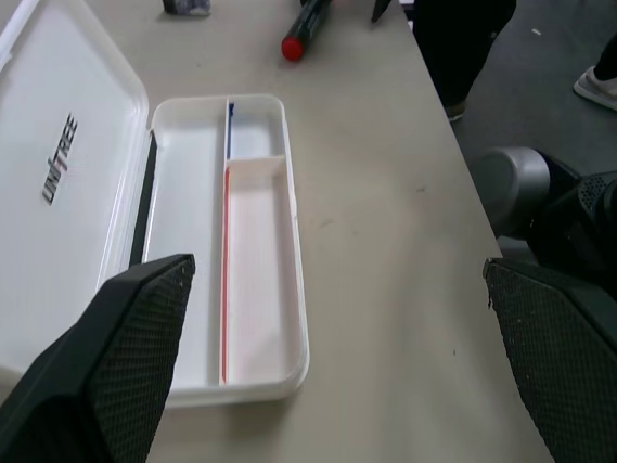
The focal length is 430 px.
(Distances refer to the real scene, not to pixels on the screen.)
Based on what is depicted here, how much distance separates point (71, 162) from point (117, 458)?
0.557 ft

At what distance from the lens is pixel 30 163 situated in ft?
0.565

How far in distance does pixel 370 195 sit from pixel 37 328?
6.92 inches

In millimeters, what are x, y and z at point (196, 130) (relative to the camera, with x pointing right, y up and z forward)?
(-73, 66, 281)

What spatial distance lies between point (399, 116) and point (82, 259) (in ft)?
0.712

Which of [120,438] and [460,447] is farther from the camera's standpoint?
[460,447]

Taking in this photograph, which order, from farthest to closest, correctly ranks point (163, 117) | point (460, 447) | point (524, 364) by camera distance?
point (163, 117) → point (460, 447) → point (524, 364)

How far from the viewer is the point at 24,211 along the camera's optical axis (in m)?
0.164

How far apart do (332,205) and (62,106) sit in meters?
0.144

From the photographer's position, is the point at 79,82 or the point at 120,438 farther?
the point at 79,82

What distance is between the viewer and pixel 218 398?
0.551 feet

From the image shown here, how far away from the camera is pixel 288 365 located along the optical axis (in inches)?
7.15

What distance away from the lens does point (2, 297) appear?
145mm

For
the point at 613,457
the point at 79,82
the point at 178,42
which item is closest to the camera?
the point at 613,457

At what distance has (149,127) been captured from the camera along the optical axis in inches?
11.24

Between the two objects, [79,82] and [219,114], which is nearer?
[79,82]

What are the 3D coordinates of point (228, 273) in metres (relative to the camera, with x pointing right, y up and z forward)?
(-0.040, -0.021, 0.214)

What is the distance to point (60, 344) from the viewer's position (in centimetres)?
6.4

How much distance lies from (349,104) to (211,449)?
233 mm

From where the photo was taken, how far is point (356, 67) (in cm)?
33.1

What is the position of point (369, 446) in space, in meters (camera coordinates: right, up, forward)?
(0.024, -0.086, 0.168)

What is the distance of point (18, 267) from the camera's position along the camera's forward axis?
0.507 feet

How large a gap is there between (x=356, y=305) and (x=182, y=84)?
0.214 metres
